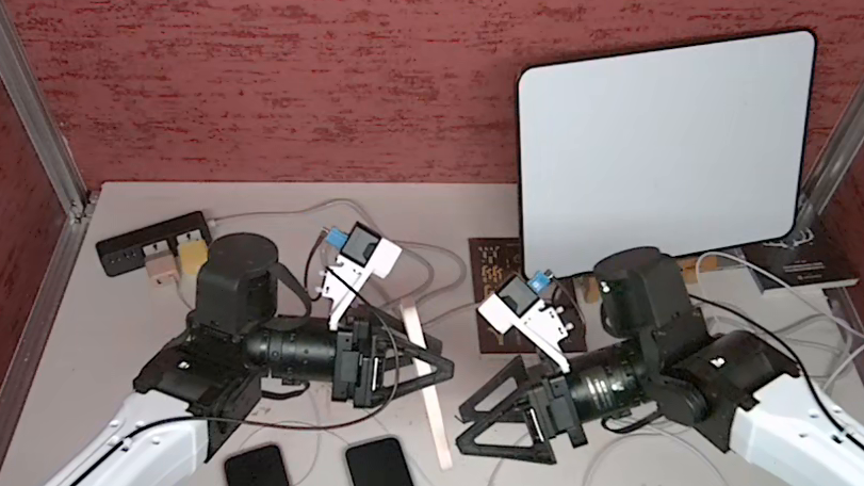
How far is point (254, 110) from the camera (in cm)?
114.5
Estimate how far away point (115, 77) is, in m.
1.100
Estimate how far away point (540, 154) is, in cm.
97.2
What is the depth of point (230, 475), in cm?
91.9
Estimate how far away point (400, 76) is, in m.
1.099
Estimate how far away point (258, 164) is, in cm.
122.6
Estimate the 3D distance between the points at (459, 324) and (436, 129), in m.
0.306
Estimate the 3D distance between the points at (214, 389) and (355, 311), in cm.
15.8
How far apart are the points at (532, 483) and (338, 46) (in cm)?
62.7
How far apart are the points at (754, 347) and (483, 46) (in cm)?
62.1
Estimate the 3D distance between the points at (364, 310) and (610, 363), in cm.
22.4
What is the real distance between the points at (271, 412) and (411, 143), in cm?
46.5
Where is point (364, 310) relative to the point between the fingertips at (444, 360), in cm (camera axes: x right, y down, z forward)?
-7.3, -4.4, 2.0
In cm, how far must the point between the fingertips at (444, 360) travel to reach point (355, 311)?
9.2
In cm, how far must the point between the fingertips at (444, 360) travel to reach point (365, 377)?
9.3
